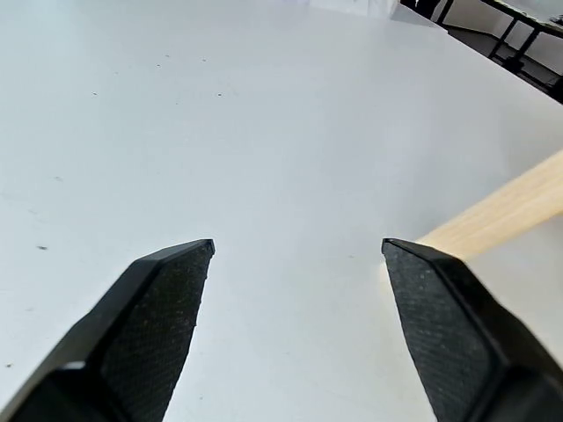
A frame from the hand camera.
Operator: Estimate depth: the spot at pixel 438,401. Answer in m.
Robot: 0.064 m
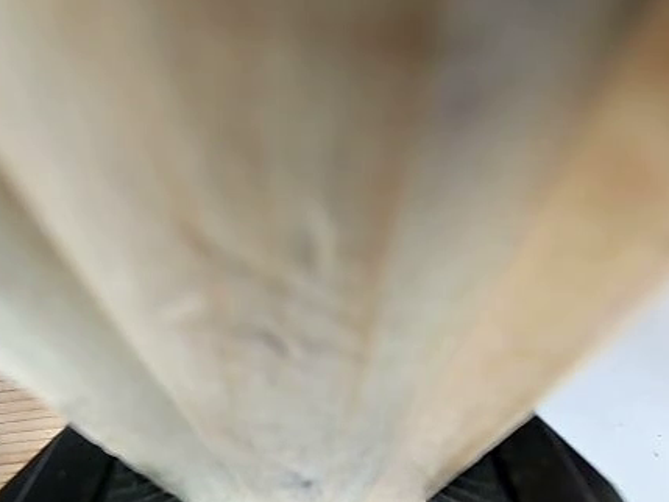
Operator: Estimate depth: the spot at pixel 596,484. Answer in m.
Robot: 0.059 m
